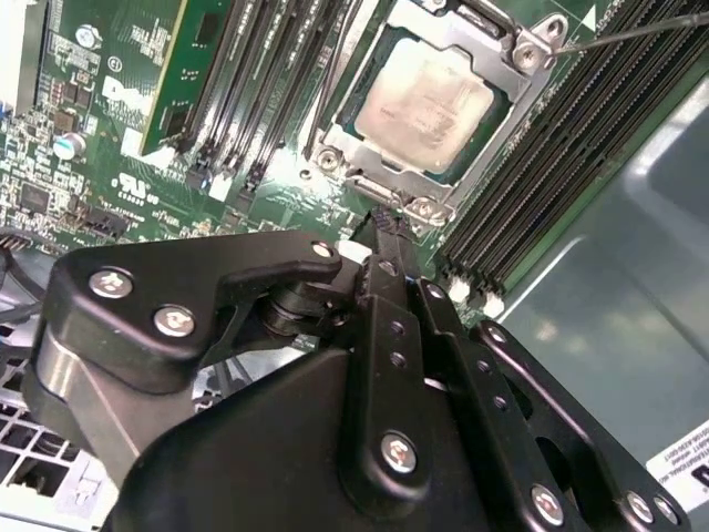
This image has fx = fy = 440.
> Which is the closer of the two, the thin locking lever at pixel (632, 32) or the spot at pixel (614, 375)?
thin locking lever at pixel (632, 32)
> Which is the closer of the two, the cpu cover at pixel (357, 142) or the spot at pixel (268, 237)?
spot at pixel (268, 237)
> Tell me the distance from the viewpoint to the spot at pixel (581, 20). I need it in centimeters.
15.7
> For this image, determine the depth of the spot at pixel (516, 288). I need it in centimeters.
21.9
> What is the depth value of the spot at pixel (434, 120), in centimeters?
16.9
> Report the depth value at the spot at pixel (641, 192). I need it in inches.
7.0
